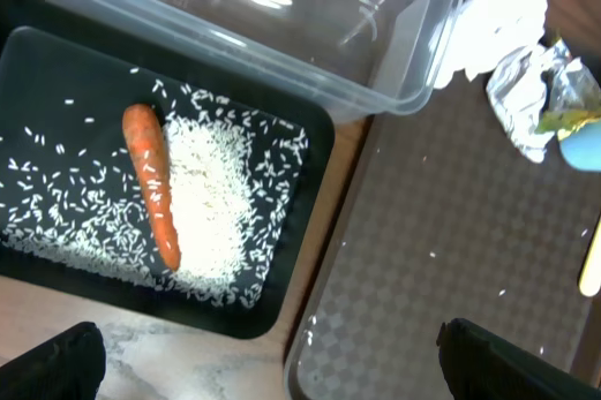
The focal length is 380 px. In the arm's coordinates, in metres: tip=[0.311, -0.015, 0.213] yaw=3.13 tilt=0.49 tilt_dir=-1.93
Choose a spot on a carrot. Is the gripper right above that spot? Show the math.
Carrot: pixel (142, 130)
Spot straight below the gripper: (219, 249)
Gap right in the image: about -0.059 m
Gap up in the image: about 0.089 m
Image right, in the arm's axes = (cos(yaw), sin(yaw)) = (cos(3.13), sin(3.13)) = (-1.000, 0.012)
Image up, in the arm's axes = (-sin(yaw), cos(yaw)) = (-0.012, -1.000)
Move = gap right * image right + gap up * image up = -0.059 * (-1.000, 0.012) + 0.089 * (-0.012, -1.000) = (0.058, -0.090) m
Target = tip + move = (0.311, -0.015) + (0.058, -0.090) = (0.369, -0.105) m
Length of the move = sqrt(0.058^2 + (-0.090)^2) = 0.107 m
Lined up (within 0.02 m)? 0.107 >= 0.02, so no
